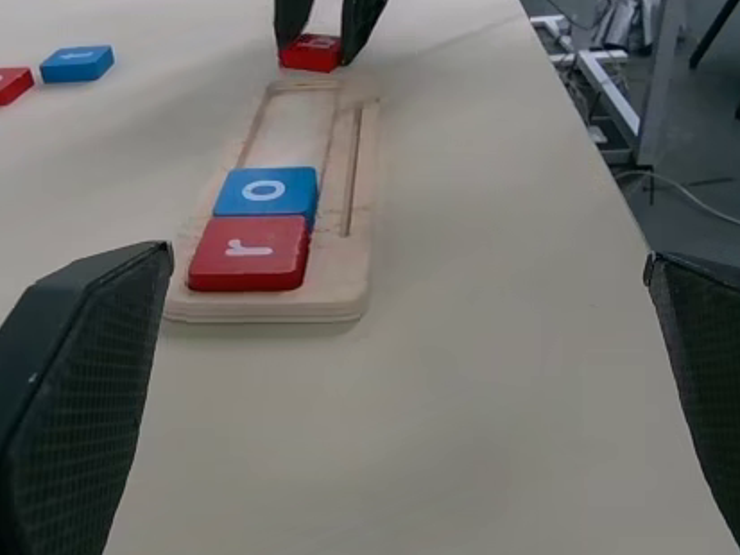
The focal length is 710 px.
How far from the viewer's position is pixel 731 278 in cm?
8.3

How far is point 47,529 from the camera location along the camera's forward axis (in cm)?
6.5

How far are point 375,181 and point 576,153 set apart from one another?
8.1 centimetres

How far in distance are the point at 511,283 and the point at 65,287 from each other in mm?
155

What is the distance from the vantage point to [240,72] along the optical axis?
0.364 metres

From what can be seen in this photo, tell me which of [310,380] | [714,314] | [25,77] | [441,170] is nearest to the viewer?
[714,314]

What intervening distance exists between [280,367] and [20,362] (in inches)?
4.85

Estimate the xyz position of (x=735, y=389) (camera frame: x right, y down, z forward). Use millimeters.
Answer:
(41, 13, 81)

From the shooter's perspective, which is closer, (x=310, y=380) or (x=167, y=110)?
(x=310, y=380)

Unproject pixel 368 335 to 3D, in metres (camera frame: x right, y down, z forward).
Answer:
(-0.001, 0.016, 0.196)

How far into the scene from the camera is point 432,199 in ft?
0.823

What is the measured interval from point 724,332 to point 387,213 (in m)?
0.166

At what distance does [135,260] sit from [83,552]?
0.033 meters

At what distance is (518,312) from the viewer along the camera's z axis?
0.662ft

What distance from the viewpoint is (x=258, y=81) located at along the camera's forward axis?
0.351 meters

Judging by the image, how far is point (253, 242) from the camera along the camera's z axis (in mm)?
211

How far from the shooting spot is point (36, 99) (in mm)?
353

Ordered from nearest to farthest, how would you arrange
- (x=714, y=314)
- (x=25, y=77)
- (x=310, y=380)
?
1. (x=714, y=314)
2. (x=310, y=380)
3. (x=25, y=77)

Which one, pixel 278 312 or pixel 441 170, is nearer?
pixel 278 312

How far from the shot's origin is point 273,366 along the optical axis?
0.188 m

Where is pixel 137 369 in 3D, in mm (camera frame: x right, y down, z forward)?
(-29, 11, 88)

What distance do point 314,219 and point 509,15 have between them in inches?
10.45

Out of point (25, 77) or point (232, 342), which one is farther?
point (25, 77)
